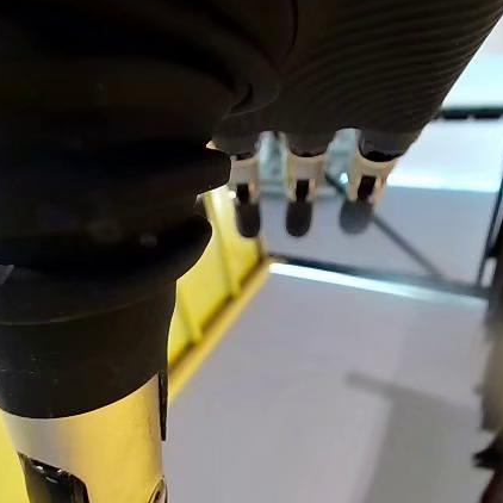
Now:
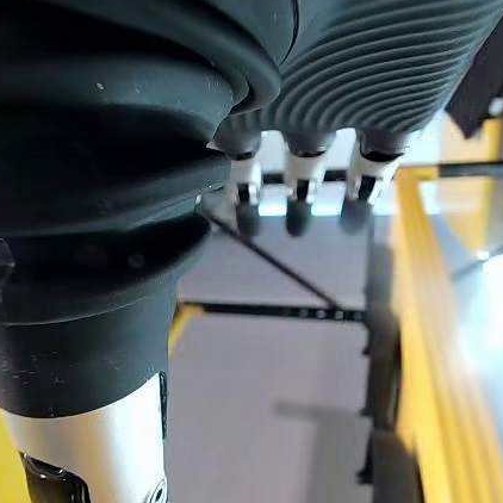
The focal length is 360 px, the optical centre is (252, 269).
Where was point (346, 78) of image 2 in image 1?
on the gripper
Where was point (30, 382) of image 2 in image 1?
on the gripper
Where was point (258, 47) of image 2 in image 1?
on the gripper
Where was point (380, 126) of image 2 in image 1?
on the gripper
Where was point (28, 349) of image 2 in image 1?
on the gripper
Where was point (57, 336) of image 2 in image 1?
on the gripper
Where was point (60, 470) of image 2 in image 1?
on the gripper
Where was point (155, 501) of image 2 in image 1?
on the gripper
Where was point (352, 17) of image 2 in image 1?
on the gripper
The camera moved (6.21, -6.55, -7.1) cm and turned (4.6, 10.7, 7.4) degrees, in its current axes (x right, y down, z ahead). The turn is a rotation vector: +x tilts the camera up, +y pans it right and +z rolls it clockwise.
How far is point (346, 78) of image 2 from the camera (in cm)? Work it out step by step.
In image 1: it moves with the camera, so can't triangulate
Estimated depth ≈ 8.4 cm
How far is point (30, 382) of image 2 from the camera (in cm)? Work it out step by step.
In image 1: it moves with the camera, so can't triangulate
Estimated depth ≈ 6.4 cm
